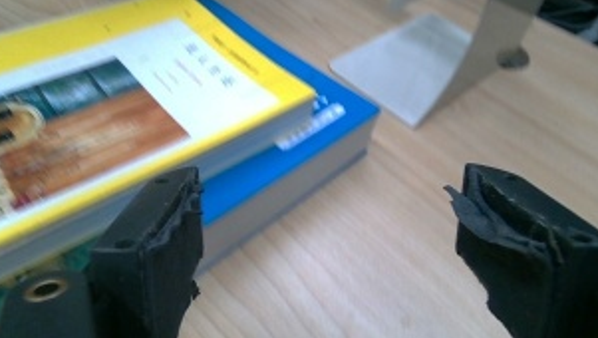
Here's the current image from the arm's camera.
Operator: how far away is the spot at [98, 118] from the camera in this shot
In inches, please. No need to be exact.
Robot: 8 in.
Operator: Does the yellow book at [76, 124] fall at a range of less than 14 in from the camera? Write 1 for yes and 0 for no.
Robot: 1
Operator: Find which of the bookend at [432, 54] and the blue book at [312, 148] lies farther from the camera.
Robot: The bookend.
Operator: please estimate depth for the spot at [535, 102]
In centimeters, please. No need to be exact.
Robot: 32 cm.
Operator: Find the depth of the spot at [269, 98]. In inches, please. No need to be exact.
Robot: 8 in.
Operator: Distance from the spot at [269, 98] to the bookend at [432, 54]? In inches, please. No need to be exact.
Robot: 7 in.
